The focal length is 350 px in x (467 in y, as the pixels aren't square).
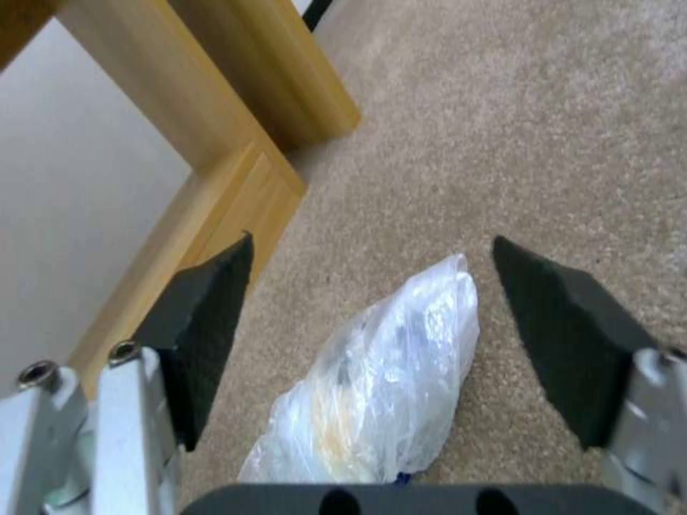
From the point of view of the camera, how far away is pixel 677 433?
2.63 inches

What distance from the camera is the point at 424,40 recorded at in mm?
448

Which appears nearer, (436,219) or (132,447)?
(132,447)

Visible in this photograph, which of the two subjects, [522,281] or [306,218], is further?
[306,218]

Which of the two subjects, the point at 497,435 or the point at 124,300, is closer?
the point at 497,435

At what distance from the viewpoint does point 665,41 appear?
201 millimetres

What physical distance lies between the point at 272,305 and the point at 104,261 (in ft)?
2.204

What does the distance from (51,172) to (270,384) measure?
2.524 ft

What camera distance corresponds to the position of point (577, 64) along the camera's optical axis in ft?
0.790

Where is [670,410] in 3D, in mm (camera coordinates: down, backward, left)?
(23, -67, -64)

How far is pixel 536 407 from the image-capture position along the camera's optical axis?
15.8cm

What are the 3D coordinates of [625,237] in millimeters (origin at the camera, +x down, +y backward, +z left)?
(-7, -165, -136)

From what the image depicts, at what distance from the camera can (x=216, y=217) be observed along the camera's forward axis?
42.1 cm

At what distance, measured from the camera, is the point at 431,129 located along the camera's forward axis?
1.092ft

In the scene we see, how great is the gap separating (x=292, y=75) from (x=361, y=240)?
229 mm

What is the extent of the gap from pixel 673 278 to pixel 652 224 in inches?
0.94

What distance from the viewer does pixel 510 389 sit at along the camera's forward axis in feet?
0.555
